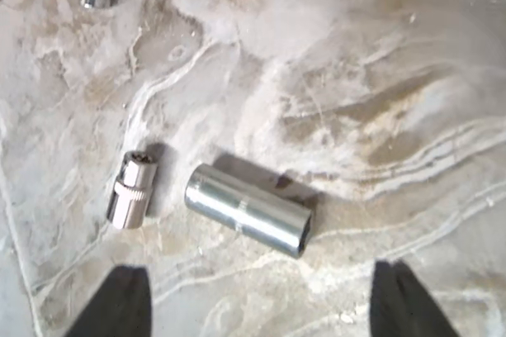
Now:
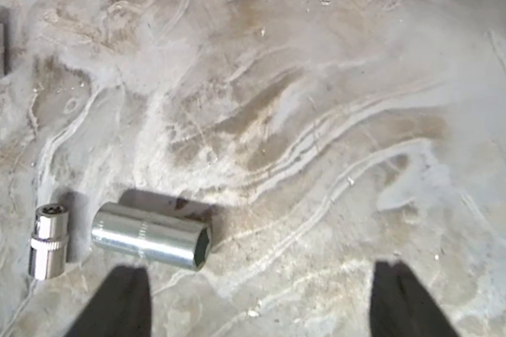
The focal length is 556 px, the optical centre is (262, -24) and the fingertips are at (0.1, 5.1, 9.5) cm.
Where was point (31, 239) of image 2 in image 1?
[115, 183]
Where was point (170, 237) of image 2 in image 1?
[272, 216]
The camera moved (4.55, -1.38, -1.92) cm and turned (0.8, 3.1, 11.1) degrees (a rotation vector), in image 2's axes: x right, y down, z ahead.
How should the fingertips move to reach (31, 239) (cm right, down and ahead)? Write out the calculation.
Same point in image 1: (115, 183)
Lens distortion: small
Without the rotation = (115, 183) rotated by (-0.8, -3.1, -11.1) degrees = (126, 223)
Parallax in x = 126 - 31 = 95 px
Pixels from centre = 126 - 262 = -136 px
Depth = (focal length * move right - pixels from centre * move ahead) / parallax = (556 * 4.55 - (-136) * (-1.92)) / 95 = (2529.8 - 261.12) / 95 = 2268.68 / 95 = 23.9 cm
Right of the camera ~ -9.9 cm
Down from the camera ~ 10.6 cm
Offset = (right, down, depth) - fingertips = (-9.9, 10.6, 23.9) - (0.1, 5.1, 9.5) = (-10.0, 5.5, 14.4) cm
Would closing now pinch that exact spot? no
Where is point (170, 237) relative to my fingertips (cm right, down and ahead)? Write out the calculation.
Same point in image 1: (272, 216)
Lens distortion: small
Without the rotation = (272, 216) rotated by (-0.8, -3.1, -11.1) degrees = (289, 221)
Parallax in x = 289 - 170 = 119 px
Pixels from centre = 289 - 262 = 27 px
Depth = (focal length * move right - pixels from centre * move ahead) / parallax = (556 * 4.55 - 27 * (-1.92)) / 119 = (2529.8 - (-51.84)) / 119 = 2581.64 / 119 = 21.7 cm
Right of the camera ~ -3.6 cm
Down from the camera ~ 9.5 cm
Offset = (right, down, depth) - fingertips = (-3.6, 9.5, 21.7) - (0.1, 5.1, 9.5) = (-3.7, 4.4, 12.2) cm
Would closing now pinch that exact spot? no
